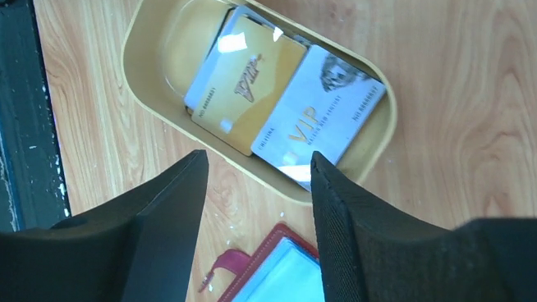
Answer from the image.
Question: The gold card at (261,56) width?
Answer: I'd estimate 53 mm.

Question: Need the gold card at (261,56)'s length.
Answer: Around 87 mm, longest side.

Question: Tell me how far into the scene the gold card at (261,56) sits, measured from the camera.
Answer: It's about 244 mm away.

